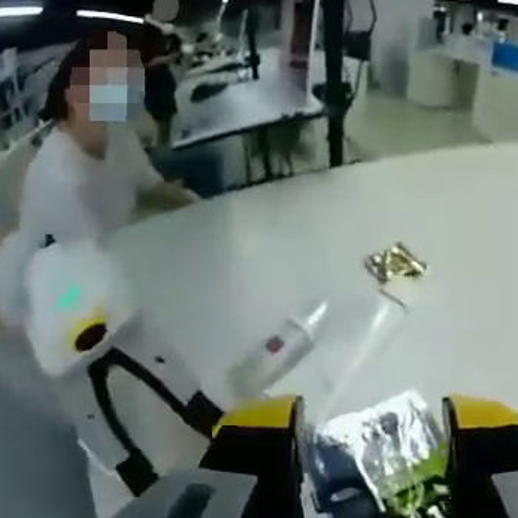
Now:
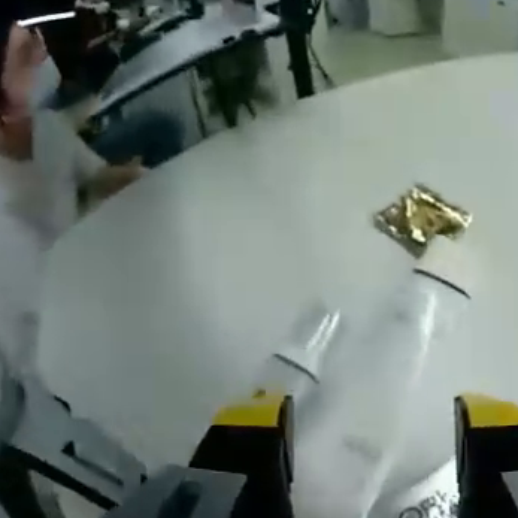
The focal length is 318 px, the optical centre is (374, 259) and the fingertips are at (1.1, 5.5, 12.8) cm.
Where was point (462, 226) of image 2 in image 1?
[421, 273]
